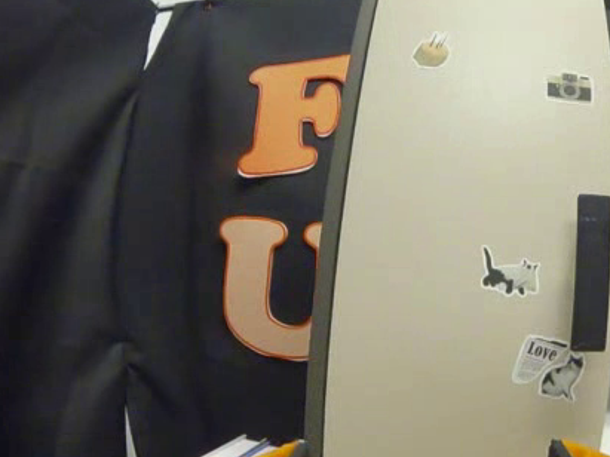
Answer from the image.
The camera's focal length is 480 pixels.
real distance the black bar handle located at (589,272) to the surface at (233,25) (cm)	138.1
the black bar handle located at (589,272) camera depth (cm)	32.6
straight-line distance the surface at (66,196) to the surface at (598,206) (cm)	112.2
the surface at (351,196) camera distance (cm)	44.3
